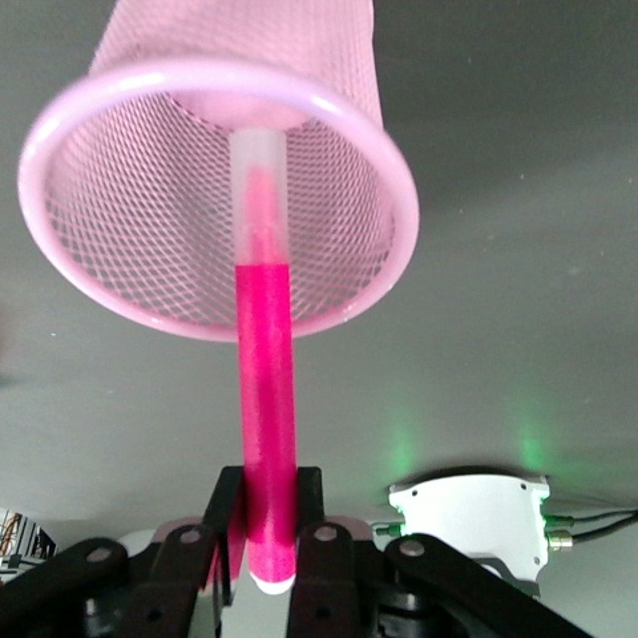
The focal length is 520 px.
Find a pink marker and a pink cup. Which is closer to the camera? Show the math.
Pink marker: pixel (267, 399), depth ≈ 13.5 cm
Pink cup: pixel (141, 219), depth ≈ 15.6 cm
Depths: 13.5 < 15.6
Closer: pink marker
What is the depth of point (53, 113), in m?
0.092
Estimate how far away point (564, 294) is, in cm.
29.9
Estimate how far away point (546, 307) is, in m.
0.310
